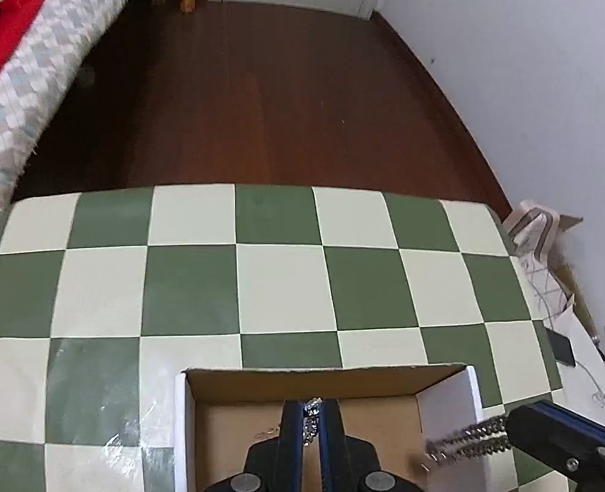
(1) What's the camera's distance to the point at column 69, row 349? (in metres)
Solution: About 0.230 metres.
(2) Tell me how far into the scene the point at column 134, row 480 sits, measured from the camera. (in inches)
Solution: About 7.5 inches.
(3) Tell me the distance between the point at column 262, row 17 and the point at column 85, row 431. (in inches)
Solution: About 78.1 inches.
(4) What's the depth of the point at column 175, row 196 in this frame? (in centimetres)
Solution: About 32.8 centimetres.
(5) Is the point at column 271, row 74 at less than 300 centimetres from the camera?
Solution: Yes.
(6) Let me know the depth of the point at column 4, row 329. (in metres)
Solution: About 0.222 metres.
